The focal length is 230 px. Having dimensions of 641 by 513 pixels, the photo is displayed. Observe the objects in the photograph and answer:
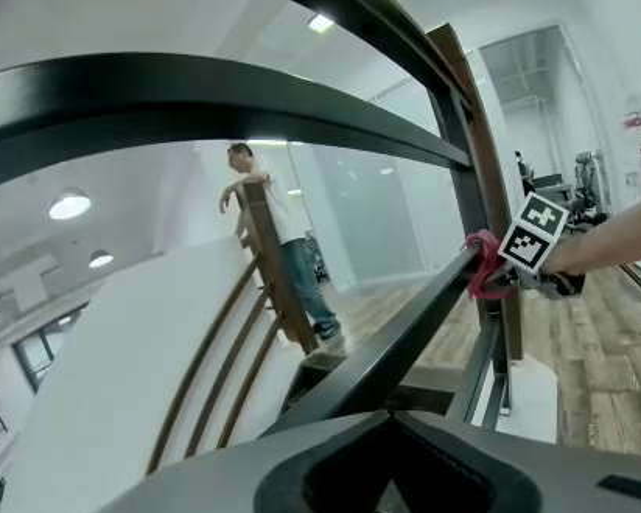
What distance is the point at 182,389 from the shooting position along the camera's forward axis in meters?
1.238

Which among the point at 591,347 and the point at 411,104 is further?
the point at 411,104

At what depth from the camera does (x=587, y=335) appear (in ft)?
2.028

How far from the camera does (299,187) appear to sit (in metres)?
3.557

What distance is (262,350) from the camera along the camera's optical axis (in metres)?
1.602

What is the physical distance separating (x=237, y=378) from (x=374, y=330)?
106.0 cm

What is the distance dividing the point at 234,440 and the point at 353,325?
4.282 feet

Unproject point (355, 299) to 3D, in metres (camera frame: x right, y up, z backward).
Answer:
(0.433, -0.541, -2.939)

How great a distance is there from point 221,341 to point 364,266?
254.0 cm

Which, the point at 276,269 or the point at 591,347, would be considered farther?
the point at 276,269

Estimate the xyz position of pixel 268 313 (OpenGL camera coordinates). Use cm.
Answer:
(-38.9, -40.4, -172.4)

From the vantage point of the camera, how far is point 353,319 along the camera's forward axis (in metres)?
2.190

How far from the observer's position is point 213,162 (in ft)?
9.013

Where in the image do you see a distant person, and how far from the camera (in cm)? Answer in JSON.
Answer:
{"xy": [285, 237], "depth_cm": 189.1}

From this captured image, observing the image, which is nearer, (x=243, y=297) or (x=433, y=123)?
(x=243, y=297)

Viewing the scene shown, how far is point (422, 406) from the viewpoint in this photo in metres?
0.893

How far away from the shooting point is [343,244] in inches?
149.42

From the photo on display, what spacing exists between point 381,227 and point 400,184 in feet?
2.159
